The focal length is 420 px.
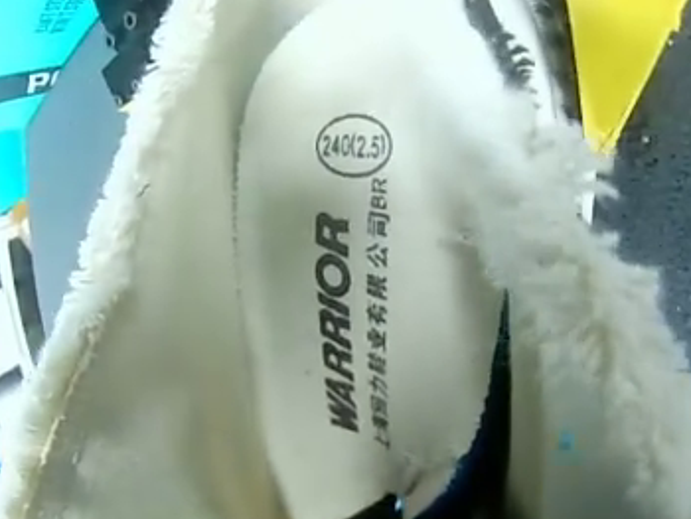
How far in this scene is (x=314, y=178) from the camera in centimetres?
7.6

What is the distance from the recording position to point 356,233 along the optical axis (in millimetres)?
75

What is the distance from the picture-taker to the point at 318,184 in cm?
7.5

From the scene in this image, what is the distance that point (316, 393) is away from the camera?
0.083m

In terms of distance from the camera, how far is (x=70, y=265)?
267 millimetres

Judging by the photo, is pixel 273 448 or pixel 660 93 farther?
pixel 273 448

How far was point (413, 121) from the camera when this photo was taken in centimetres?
6.8

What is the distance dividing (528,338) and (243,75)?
0.228 feet

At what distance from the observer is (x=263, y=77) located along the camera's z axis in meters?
0.075

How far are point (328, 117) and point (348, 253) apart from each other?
0.025 m

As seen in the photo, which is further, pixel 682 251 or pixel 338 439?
pixel 338 439

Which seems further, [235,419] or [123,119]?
[123,119]

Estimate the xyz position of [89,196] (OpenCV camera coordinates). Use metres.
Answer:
(-0.156, -0.046, 0.219)

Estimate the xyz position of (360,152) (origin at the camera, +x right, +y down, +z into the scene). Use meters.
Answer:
(0.002, -0.019, 0.072)

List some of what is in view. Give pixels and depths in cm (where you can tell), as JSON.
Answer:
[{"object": "printed insole", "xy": [354, 261], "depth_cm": 7.6}, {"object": "shoe", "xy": [156, 456]}]

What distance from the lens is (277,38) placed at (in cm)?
7.2

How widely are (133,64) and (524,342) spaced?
20.5 centimetres

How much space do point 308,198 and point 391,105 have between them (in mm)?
22
